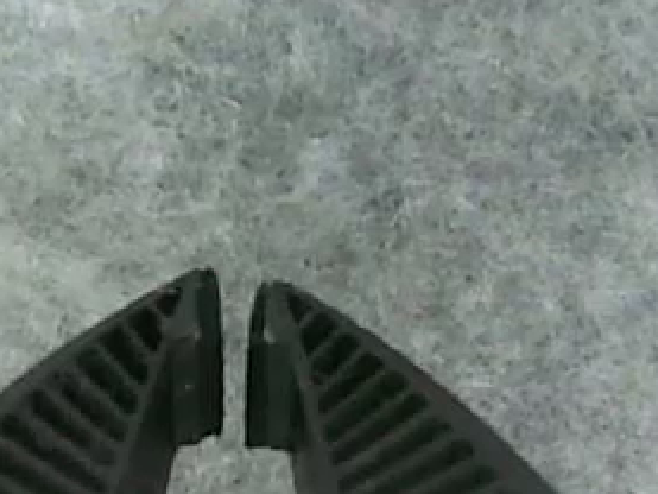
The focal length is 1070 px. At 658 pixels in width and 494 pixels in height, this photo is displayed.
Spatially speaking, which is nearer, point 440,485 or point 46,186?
point 440,485

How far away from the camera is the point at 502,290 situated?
0.529ft

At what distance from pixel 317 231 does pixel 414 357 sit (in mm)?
24

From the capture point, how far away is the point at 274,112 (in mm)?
156

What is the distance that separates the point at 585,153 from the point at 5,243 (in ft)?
0.283

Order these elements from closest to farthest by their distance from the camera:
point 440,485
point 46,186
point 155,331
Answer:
point 440,485
point 155,331
point 46,186

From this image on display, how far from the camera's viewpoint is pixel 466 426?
0.106 metres

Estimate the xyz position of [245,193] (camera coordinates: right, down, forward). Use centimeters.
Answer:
(-1.2, -0.8, 15.6)

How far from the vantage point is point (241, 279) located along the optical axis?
0.157m

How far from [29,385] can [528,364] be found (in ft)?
0.265

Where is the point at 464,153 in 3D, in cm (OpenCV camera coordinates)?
(2.0, -1.4, 15.9)

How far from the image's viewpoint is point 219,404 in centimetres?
13.0

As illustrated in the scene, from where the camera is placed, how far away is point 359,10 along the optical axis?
6.14 inches

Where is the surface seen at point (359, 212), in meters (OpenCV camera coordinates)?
(0.005, -0.005, 0.158)

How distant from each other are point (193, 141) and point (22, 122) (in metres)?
0.025

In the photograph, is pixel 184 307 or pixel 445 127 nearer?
pixel 184 307

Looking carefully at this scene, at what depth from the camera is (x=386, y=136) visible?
0.518 feet

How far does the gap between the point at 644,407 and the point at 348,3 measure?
75 millimetres

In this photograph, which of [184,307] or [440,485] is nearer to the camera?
[440,485]

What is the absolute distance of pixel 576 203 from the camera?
0.162 m

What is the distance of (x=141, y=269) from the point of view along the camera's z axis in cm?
15.5

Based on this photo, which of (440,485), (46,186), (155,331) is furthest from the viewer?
(46,186)

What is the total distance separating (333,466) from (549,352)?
68mm
